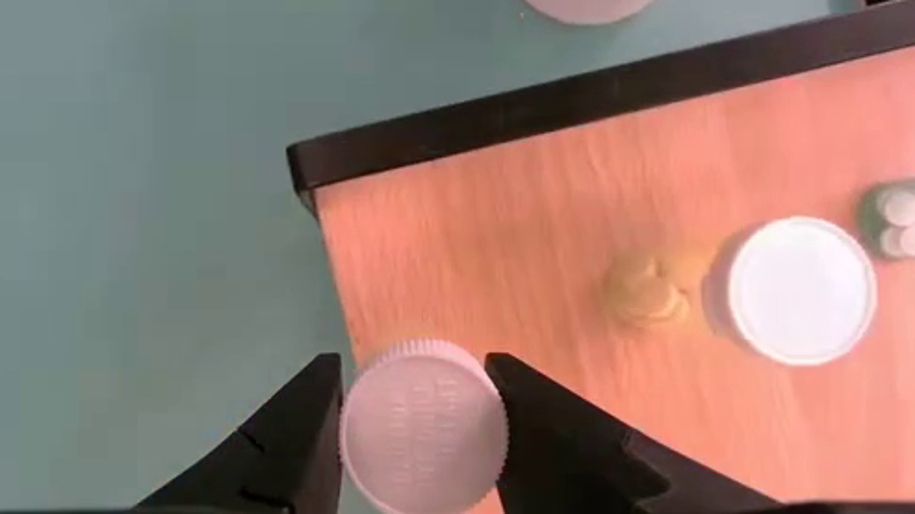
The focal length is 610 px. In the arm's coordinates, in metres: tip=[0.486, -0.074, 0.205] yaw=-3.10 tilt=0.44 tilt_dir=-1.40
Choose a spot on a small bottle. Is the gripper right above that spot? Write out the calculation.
Small bottle: pixel (420, 429)
Spot straight below the gripper: (428, 389)
Gap right in the image ≈ -0.002 m
Gap up in the image ≈ -0.005 m
Image right, in the arm's axes = (cos(yaw), sin(yaw)) = (cos(-3.10), sin(-3.10)) = (-0.999, -0.042)
Image up, in the arm's axes = (-sin(yaw), cos(yaw)) = (0.042, -0.999)
Move = gap right × image right + gap up × image up = -0.002 × (-0.999, -0.042) + (-0.005) × (0.042, -0.999) = (0.002, 0.005) m
Goal = tip + move = (0.486, -0.074) + (0.002, 0.005) = (0.488, -0.069) m
Distance to move = √(0.002² + 0.005²) = 0.005 m
Lined up (within 0.02 m)? 0.005 < 0.02, so yes
